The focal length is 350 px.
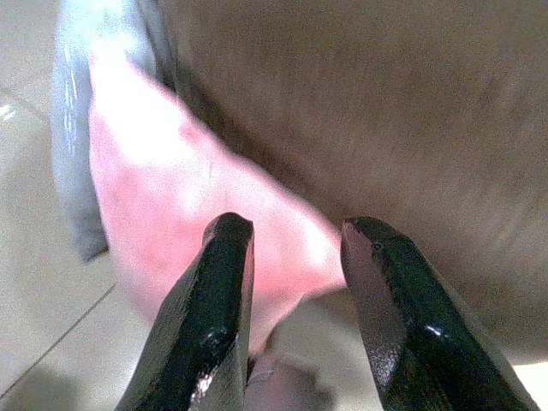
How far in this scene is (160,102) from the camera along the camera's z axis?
28.0 cm

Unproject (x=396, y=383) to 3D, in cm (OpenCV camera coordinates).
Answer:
(2.3, 3.4, 6.5)

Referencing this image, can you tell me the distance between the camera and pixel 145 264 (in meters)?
0.280

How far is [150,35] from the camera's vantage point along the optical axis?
0.347 meters

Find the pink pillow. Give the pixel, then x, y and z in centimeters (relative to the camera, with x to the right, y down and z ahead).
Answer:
(180, 205), at (-6.8, 0.2, 24.9)

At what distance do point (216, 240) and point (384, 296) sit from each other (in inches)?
1.47

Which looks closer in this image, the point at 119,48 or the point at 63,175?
the point at 119,48

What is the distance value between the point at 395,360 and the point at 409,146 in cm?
18.7

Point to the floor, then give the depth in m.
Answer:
[33, 282], 0.536 m

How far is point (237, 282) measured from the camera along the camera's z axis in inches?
2.60

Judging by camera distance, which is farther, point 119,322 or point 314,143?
point 119,322

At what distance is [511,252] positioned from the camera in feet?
0.718

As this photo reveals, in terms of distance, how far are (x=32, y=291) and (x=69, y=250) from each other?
78 millimetres

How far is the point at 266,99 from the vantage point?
27.5 cm

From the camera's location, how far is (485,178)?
0.697 feet

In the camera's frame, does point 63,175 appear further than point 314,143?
Yes

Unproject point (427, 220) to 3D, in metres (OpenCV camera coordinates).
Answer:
(0.105, 0.012, 0.236)

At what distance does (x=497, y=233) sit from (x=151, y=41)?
34.5 cm

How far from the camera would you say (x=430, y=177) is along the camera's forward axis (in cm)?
22.7

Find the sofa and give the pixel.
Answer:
(377, 112)
